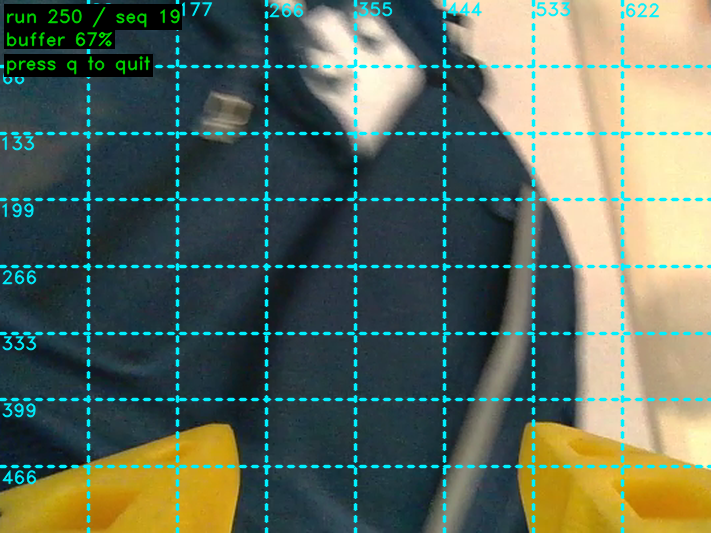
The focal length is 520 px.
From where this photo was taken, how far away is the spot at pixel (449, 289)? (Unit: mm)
about 262 millimetres
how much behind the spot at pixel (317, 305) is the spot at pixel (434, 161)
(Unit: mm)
about 66 millimetres
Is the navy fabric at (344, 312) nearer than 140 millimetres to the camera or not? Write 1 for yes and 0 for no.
0
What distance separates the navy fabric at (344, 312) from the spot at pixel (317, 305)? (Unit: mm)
about 13 millimetres
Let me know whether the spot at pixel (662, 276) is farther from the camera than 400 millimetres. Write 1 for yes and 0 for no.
1
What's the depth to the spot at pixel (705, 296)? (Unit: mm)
about 569 millimetres
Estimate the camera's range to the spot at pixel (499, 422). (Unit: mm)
about 257 millimetres
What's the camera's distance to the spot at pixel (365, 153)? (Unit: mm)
about 242 millimetres
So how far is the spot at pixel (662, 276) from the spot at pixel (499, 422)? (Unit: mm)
about 453 millimetres
